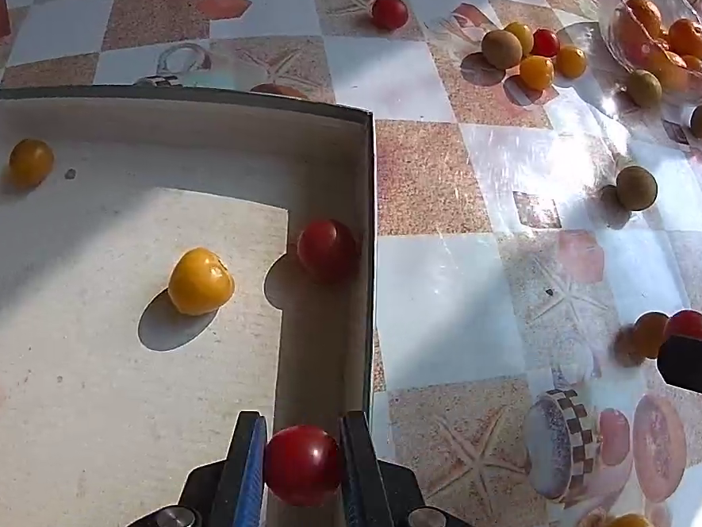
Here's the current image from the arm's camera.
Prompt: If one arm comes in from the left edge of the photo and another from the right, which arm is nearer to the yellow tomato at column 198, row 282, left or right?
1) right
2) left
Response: 2

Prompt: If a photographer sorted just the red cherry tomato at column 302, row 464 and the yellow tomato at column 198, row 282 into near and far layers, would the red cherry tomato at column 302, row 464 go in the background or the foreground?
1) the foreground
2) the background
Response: 1

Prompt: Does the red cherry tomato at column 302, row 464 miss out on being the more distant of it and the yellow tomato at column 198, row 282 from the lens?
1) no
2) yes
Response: 2

